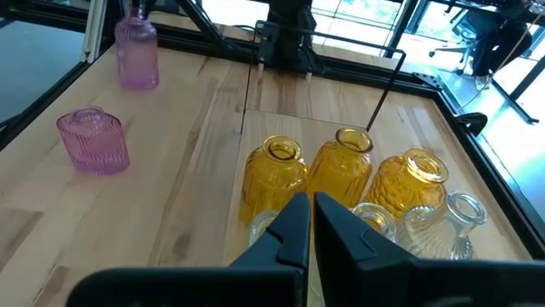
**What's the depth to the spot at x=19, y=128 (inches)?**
16.3in

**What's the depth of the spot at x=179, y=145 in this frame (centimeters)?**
44.4cm

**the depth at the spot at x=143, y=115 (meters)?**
0.477m

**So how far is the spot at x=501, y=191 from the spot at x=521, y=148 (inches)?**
95.1in

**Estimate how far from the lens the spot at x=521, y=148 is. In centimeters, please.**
226.9cm

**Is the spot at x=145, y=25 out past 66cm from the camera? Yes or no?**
No

